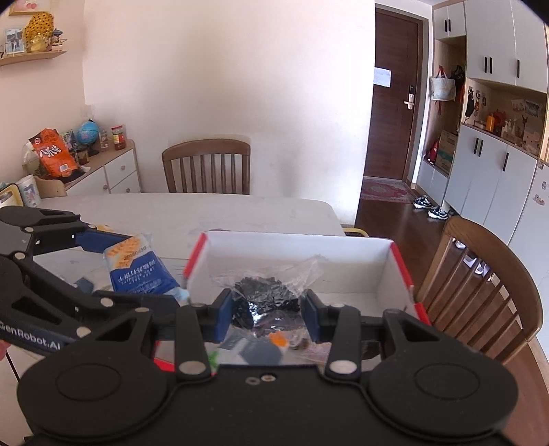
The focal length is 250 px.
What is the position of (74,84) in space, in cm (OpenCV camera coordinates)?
(-112.6, -86.7, 96.3)

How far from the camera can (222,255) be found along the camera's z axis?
37.5 cm

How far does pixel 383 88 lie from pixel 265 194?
2.132 metres

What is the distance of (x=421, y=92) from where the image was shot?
218.1cm

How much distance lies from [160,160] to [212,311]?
1.421 m

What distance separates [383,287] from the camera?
0.358 m

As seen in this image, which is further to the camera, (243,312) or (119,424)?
(243,312)

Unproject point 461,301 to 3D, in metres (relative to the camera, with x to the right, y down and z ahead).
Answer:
(1.145, 0.401, 1.161)

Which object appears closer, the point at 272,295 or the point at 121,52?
the point at 272,295

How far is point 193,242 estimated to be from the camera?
1.711 feet

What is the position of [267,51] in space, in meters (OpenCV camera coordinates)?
(-0.005, -0.861, 0.985)

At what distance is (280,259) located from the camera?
374 mm

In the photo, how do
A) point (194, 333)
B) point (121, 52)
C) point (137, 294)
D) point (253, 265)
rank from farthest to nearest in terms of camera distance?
point (121, 52), point (253, 265), point (137, 294), point (194, 333)

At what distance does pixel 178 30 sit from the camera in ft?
2.989

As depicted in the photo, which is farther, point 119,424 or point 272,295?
point 272,295

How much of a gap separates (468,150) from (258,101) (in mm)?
1872

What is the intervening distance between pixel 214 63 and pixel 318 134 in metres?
0.636

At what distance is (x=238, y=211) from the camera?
0.638 meters

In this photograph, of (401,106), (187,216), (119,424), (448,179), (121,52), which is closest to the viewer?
(119,424)

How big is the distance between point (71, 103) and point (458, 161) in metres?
2.995

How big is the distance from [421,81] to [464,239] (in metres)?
2.618

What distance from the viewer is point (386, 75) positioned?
2219mm

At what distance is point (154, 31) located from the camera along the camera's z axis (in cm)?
90.4
